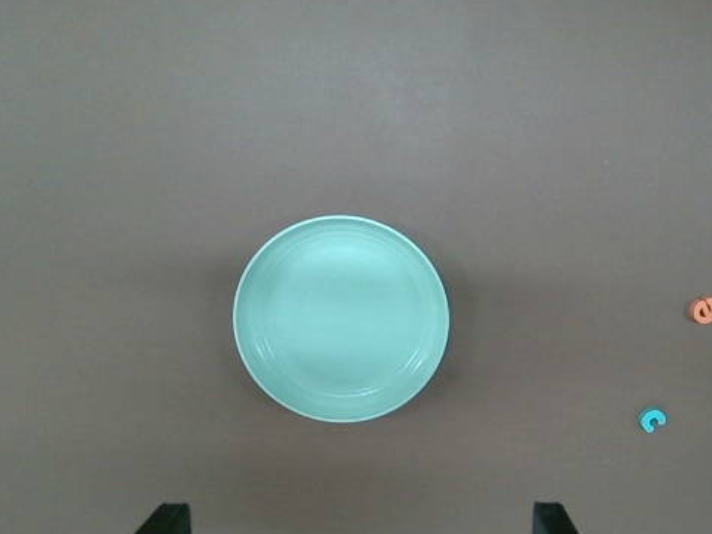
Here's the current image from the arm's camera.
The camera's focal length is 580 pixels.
narrower than 50 centimetres, the green plate? -> Yep
What's the depth to the green plate? A rough figure will do. Write numbers in words. -> Fifty-five centimetres
